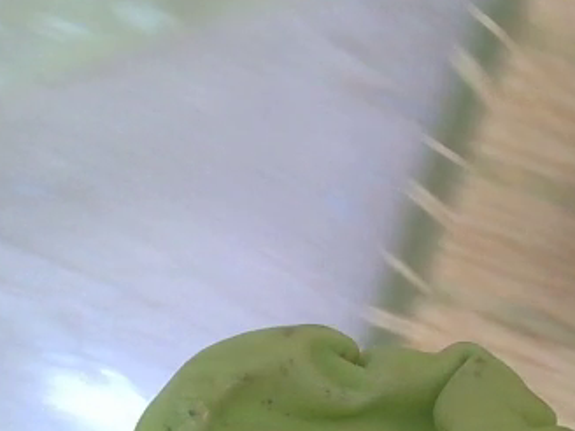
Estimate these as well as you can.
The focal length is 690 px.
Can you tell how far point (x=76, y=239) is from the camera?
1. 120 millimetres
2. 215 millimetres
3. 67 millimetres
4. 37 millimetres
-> 2
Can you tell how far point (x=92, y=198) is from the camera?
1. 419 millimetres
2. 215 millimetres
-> 2
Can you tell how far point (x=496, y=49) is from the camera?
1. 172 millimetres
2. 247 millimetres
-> 1
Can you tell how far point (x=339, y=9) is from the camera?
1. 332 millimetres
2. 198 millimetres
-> 2
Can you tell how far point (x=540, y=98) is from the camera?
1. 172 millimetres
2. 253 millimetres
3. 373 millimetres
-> 1
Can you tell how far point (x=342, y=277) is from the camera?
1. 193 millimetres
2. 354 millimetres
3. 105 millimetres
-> 1
